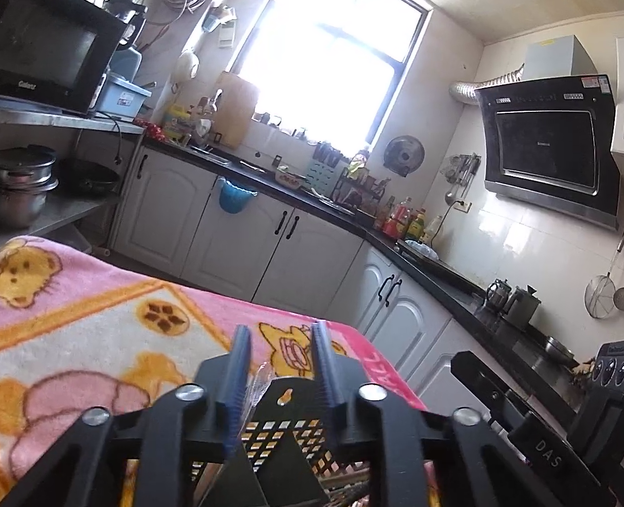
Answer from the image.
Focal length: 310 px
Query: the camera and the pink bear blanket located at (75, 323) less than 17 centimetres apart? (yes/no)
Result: no
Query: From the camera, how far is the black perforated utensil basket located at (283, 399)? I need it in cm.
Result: 21.4
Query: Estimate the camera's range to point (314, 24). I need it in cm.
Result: 183.0
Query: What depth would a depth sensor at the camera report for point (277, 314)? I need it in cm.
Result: 64.8
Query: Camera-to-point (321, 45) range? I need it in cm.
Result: 188.7
